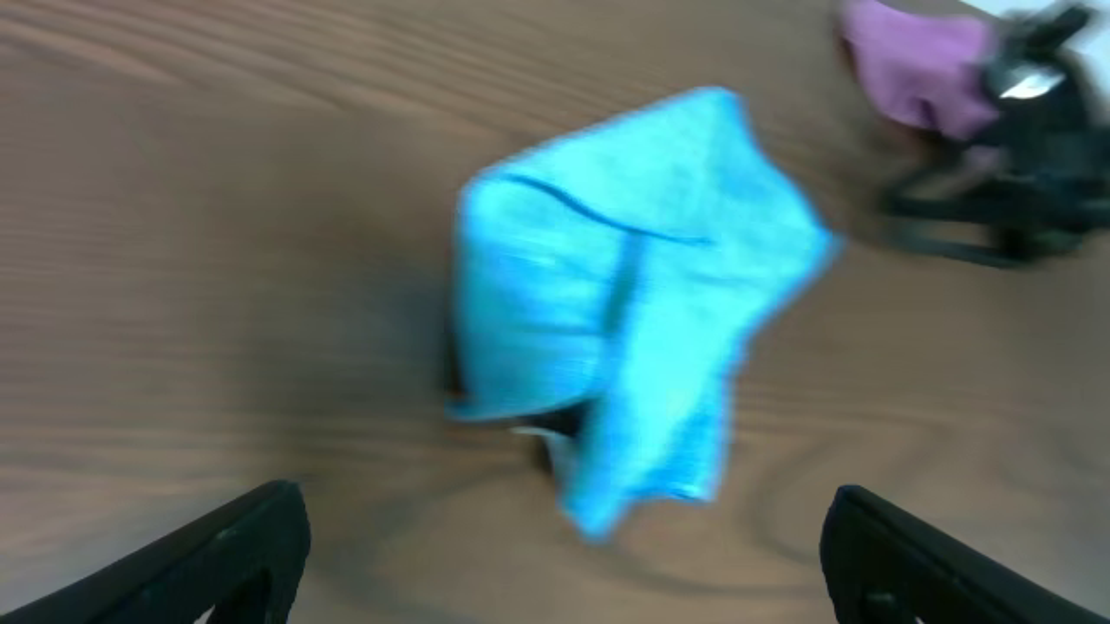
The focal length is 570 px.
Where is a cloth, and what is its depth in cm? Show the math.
Position in the image: (599, 274)
Edge pixels: (574, 136), (705, 500)
Apparent size = sqrt((705 - 574)**2 + (500 - 136)**2) = 387 px
Real size ~ 20.9 cm
Distance from the camera = focal length * real size / apparent size = 570 * 20.9 / 387 = 30.8 cm
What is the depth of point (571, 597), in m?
0.249
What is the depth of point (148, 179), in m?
0.237
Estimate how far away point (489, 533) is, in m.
0.244
